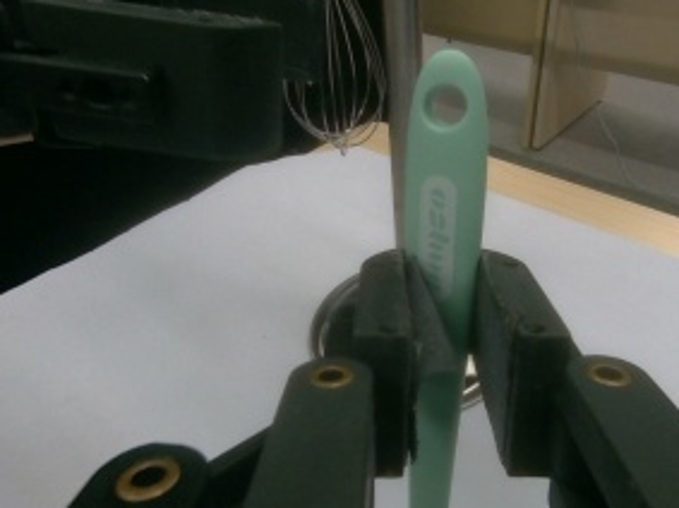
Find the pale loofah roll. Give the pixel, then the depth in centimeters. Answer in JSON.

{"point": null, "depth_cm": null}

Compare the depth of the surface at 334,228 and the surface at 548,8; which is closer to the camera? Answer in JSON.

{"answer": "surface at 334,228"}

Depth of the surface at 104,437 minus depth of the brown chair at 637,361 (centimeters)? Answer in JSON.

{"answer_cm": null}

